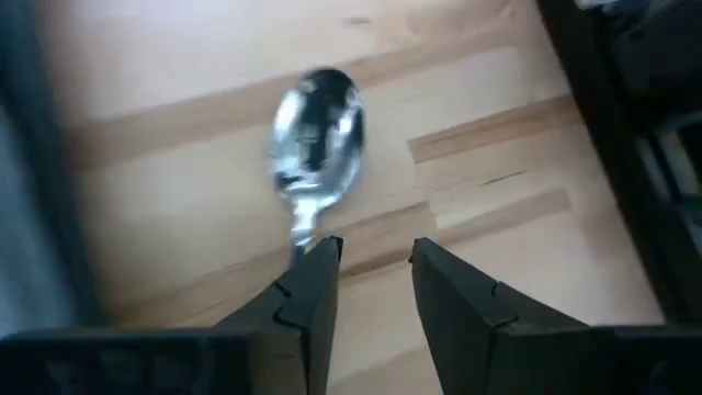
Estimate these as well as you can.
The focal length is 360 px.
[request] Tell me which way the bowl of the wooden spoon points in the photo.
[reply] The spoon is shiny metal rather than wooden, and its bowl points toward the top of the photo.
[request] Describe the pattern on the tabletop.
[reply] The tabletop has light and darker brown wooden strips joined together like butcher block.
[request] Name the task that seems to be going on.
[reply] Picking up a utensil
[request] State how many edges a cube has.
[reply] A cube has twelve edges.
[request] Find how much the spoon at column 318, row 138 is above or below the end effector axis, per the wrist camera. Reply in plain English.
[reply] 2.7 cm up in the wrist view.
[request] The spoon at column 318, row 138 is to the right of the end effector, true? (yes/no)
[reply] no
